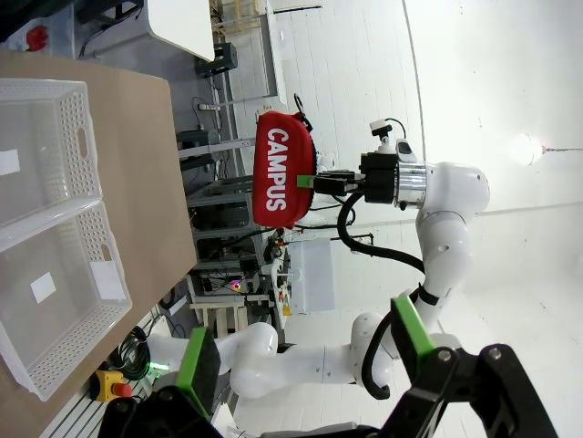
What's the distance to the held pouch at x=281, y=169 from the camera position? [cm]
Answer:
57.9 centimeters
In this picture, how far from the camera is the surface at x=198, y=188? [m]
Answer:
3.152 meters
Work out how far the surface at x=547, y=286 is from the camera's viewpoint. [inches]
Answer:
148.0 inches
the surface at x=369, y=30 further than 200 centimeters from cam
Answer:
yep
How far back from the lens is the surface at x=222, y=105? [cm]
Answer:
360.1 centimeters
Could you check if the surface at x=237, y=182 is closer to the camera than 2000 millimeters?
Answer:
nope
